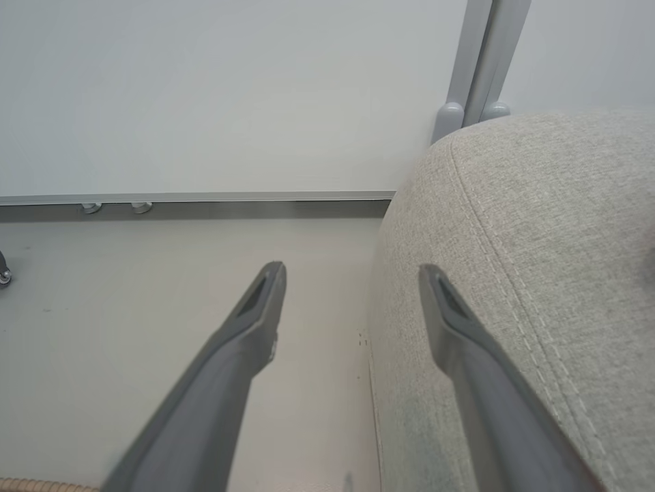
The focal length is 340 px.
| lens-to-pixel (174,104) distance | 462 mm |
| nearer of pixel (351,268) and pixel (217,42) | pixel (217,42) |
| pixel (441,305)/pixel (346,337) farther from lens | pixel (346,337) |
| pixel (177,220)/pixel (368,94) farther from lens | pixel (177,220) |
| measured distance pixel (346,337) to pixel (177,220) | 393 mm |
